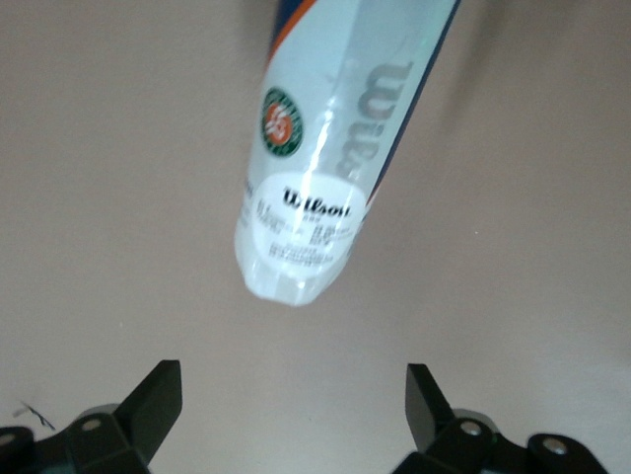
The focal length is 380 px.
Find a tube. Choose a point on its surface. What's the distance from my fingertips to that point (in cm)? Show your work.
Where the fingertips would meet: pixel (294, 385), depth ≈ 16.4 cm
Tube: pixel (349, 64), depth ≈ 14.7 cm
Ahead = object depth − fingertip depth = 14.7 − 16.4 = -1.7 cm
Right of the fingertips ≈ 2.2 cm
Down from the fingertips ≈ -13.1 cm
Total distance = √(ahead² + right² + down²) = √((-1.7)² + 2.2² + (-13.1)²) = 13.4 cm
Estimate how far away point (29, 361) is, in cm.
45.8
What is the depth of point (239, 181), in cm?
27.2
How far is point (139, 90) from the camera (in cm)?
23.5
